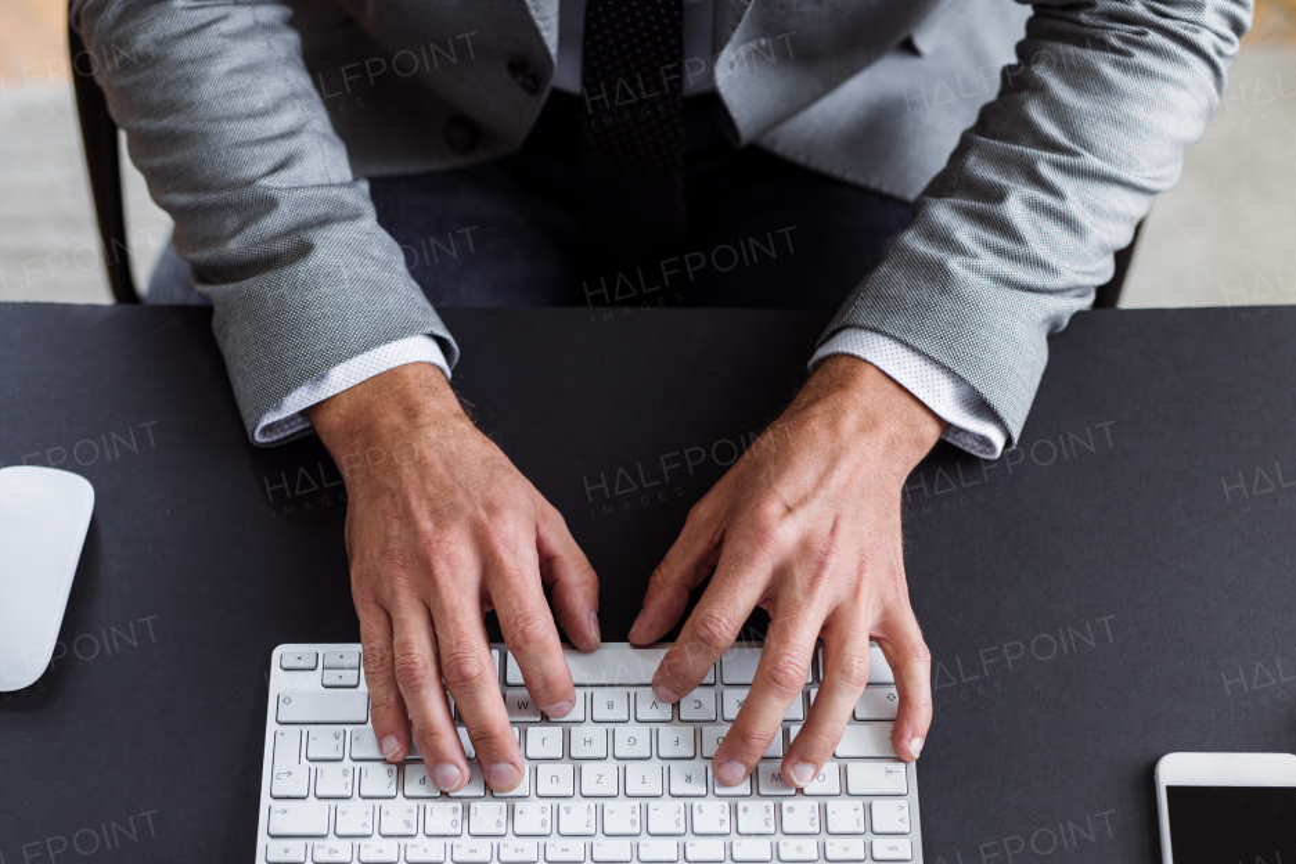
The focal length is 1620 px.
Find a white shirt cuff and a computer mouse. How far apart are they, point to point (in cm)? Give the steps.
White shirt cuff: at (927, 387), depth: about 75.8 cm
Computer mouse: at (10, 576), depth: about 72.1 cm
Offset across the image: about 42.7 cm
Depth offset = 75.8 - 72.1 = 3.7 cm
Straight-line distance = sqrt(offset across the image^2 + depth offset^2) = sqrt(42.7^2 + 3.7^2) = 42.9 cm
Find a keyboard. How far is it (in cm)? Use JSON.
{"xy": [579, 803], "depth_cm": 67.5}
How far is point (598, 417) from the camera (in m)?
0.78
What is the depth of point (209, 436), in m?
0.78
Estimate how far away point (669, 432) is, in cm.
77.9
